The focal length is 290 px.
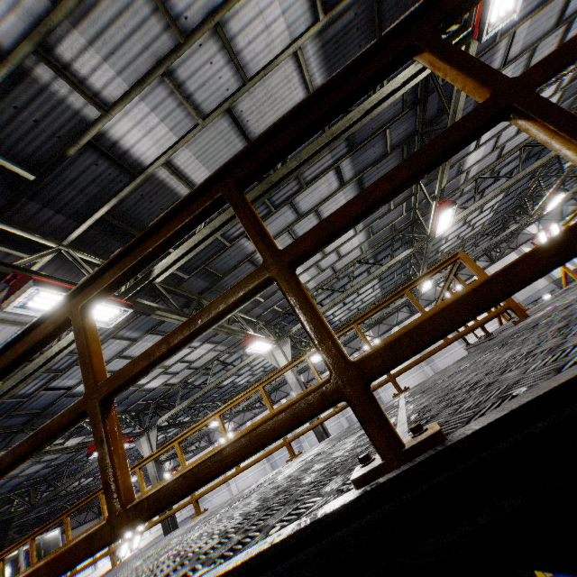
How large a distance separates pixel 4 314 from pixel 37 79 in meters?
4.73

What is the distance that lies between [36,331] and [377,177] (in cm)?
855

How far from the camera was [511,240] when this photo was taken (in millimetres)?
20000

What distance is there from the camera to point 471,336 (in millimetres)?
22953

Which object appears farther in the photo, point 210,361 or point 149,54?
point 210,361

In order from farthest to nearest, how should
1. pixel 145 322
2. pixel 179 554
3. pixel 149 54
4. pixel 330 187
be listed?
pixel 145 322 > pixel 330 187 > pixel 149 54 > pixel 179 554

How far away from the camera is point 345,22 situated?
4.60 metres

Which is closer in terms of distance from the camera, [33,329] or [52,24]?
[33,329]

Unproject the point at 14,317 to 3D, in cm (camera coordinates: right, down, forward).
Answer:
(-572, 61, 604)

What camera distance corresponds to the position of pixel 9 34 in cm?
307

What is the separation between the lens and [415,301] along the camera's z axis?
4.62 m

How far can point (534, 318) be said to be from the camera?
3.22 metres

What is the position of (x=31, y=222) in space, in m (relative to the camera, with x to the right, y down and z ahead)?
(-4.18, -1.08, 4.68)

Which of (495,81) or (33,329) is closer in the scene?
(495,81)

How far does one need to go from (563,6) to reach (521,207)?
13300mm

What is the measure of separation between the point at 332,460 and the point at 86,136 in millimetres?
5013

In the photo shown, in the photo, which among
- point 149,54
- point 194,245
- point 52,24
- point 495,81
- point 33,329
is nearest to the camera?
point 495,81

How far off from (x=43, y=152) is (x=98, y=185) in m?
0.80

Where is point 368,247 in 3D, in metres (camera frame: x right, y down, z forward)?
(3.29, -1.69, 11.90)

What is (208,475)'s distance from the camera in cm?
98

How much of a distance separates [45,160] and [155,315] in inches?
132

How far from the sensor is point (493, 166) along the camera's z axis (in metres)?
11.1

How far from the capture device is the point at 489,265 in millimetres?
23891
